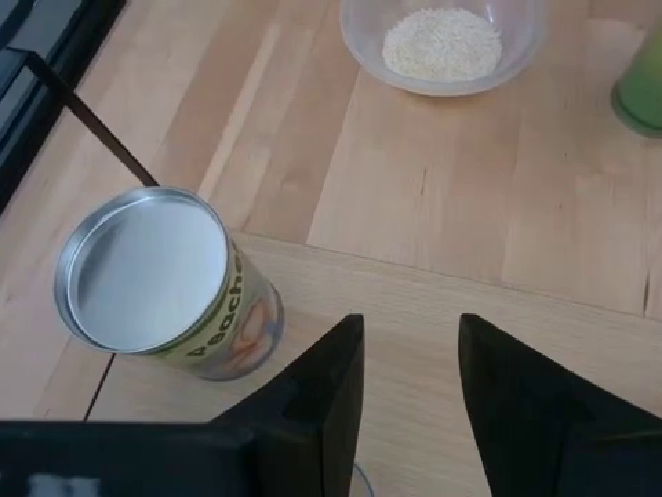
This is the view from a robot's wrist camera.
Input: Tell me how far into the scene the spot at (210, 380) sits, measured from the camera.
Options: 0.252 meters | 0.451 meters | 0.808 meters
Output: 0.252 meters
Input: Under 0.52 meters from the camera, the spot at (479, 169)?
Options: Yes | No
Output: Yes
Input: In three-dimensional space, how far apart are the spot at (377, 459) and the spot at (479, 169)?
Options: 0.064 meters | 0.413 meters | 0.221 meters | 0.119 meters
Output: 0.221 meters
Input: How far apart are the spot at (659, 250) and the spot at (517, 202) in real space, point to point?
Options: 0.027 meters | 0.204 meters | 0.052 meters | 0.103 meters
Output: 0.103 meters
